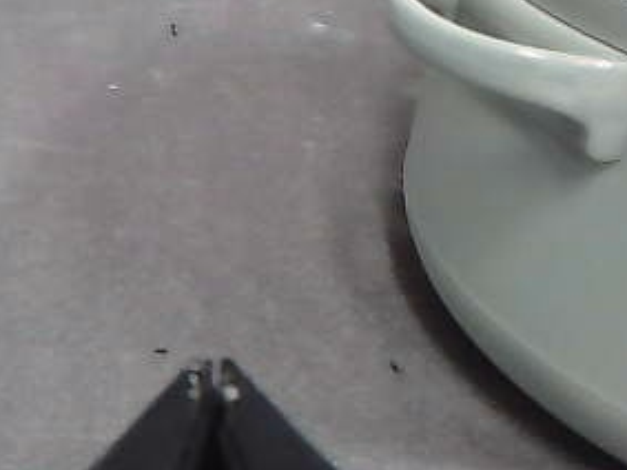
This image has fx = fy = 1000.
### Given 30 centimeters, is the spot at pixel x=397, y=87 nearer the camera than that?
No

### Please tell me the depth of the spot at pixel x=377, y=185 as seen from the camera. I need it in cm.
40.4 centimeters

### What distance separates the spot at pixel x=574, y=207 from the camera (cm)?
25.1 centimeters

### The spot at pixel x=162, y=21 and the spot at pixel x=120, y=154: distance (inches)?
5.4 inches

